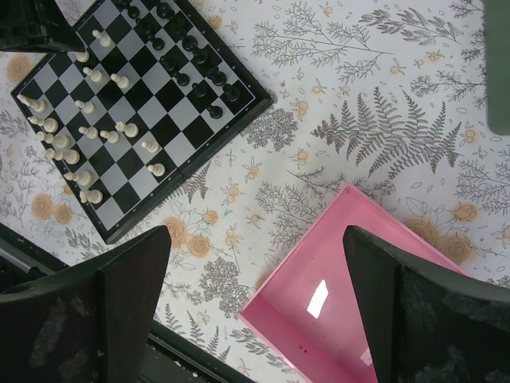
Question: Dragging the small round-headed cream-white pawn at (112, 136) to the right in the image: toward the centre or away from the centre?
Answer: Toward the centre.

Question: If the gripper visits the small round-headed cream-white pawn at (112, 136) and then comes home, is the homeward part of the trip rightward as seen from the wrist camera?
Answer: Yes.

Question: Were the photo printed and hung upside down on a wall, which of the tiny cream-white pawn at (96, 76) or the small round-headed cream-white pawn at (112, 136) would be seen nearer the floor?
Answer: The tiny cream-white pawn.

